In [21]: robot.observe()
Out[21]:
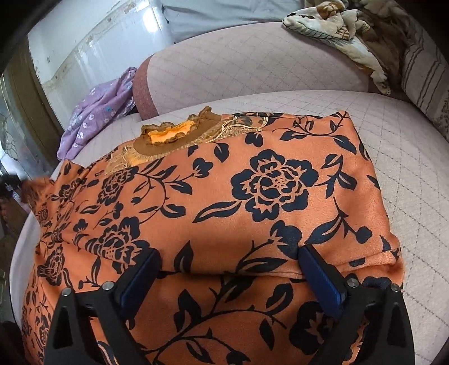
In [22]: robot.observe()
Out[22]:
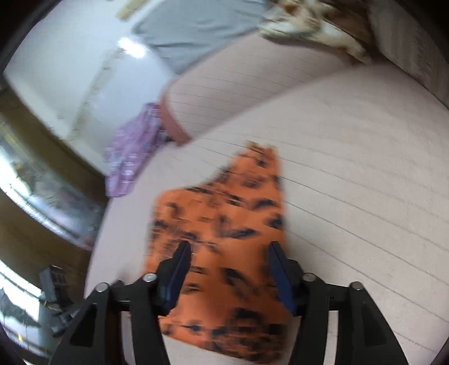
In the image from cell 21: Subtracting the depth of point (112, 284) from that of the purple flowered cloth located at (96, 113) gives 0.349 m.
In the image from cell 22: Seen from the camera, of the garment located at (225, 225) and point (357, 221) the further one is the garment located at (225, 225).
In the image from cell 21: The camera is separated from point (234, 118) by 0.216 m.
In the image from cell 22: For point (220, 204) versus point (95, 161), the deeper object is point (95, 161).
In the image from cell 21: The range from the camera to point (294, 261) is 0.098 m.
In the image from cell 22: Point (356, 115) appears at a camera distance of 0.204 m.
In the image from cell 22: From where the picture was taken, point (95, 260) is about 0.513 m away.
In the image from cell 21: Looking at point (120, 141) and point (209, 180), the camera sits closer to point (209, 180).
